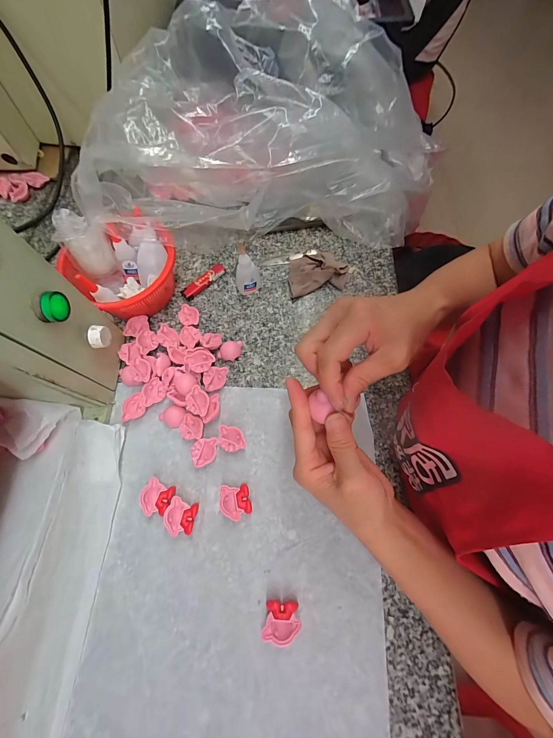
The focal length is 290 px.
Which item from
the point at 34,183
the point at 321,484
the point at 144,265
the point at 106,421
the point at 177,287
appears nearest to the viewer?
the point at 321,484

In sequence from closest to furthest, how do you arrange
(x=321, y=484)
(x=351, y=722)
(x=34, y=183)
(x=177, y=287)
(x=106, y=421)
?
(x=321, y=484) < (x=351, y=722) < (x=106, y=421) < (x=177, y=287) < (x=34, y=183)

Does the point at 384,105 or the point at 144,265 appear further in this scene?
the point at 384,105

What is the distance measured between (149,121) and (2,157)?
372 millimetres

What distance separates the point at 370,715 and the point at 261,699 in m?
0.10

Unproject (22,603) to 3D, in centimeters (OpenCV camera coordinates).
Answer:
(-25.2, 23.3, 29.3)

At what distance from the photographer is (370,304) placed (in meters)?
0.21

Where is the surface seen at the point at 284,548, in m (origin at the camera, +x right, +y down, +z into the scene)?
(0.008, 0.195, 0.320)

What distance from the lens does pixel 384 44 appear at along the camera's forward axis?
1.554 ft

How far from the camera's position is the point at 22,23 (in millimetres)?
400

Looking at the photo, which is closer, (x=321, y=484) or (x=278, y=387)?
(x=321, y=484)

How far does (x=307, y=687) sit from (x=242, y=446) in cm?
23.0

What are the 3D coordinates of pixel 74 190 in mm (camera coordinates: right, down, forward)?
(-218, -193, 318)

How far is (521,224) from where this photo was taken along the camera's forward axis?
0.29 metres

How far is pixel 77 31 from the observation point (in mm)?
417

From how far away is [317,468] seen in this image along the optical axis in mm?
239

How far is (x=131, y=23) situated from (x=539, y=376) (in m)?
1.09

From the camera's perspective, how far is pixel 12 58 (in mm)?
439

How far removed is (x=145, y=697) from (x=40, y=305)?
1.238ft

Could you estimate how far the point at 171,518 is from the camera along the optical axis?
0.32 metres

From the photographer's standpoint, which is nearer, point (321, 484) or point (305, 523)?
point (321, 484)

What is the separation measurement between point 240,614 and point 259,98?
615mm

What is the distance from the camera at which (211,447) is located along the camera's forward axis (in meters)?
0.35
